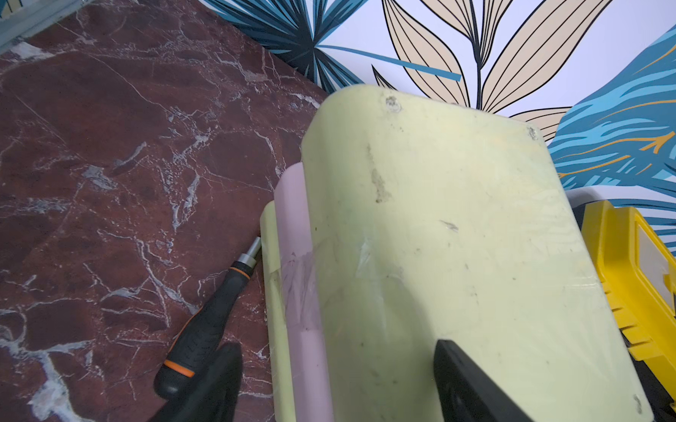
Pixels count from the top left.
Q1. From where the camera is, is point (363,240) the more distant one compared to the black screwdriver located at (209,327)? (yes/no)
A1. no

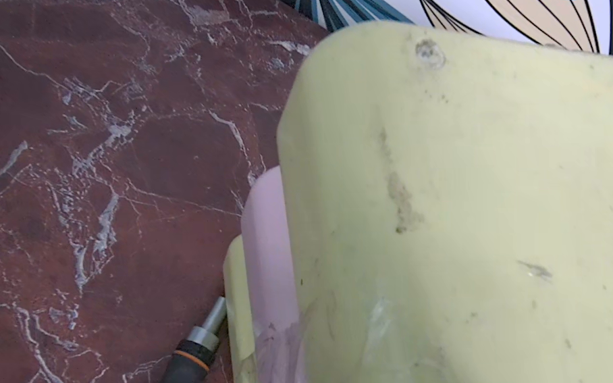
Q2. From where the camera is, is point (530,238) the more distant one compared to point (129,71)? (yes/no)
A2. no

